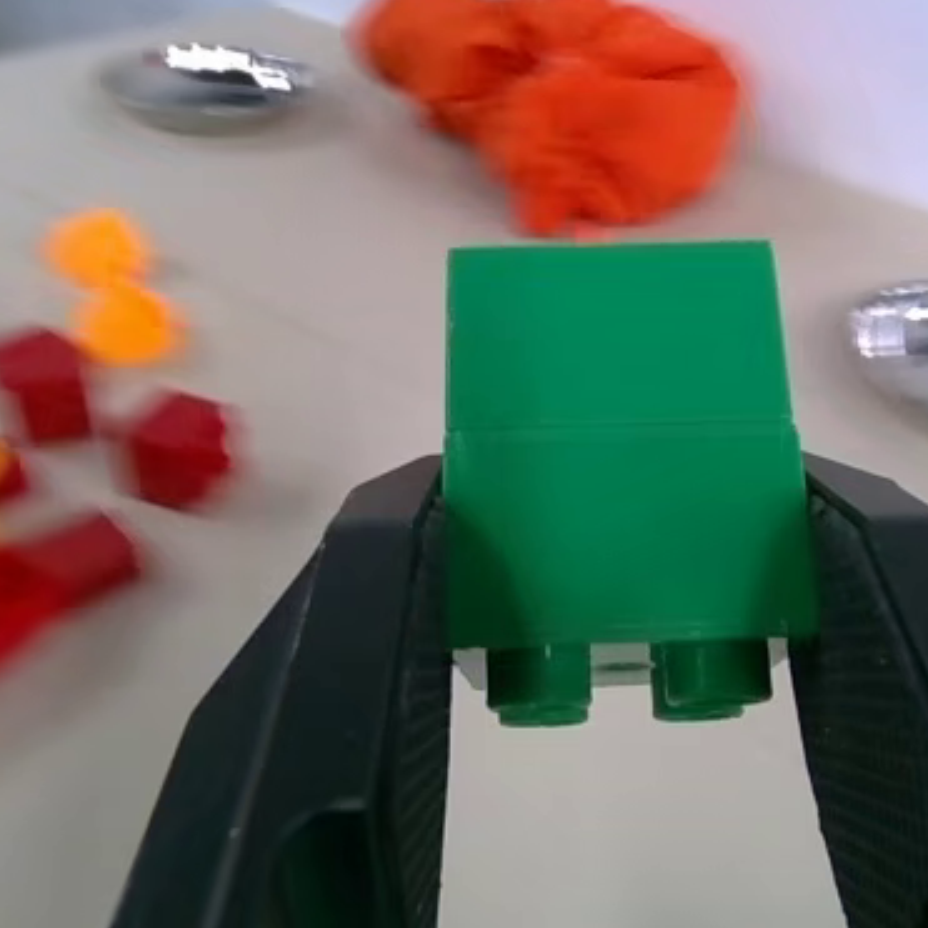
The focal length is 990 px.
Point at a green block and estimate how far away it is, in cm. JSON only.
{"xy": [616, 464], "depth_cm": 8.9}
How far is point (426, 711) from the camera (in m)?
0.070
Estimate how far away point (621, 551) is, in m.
0.086
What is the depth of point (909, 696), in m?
0.063
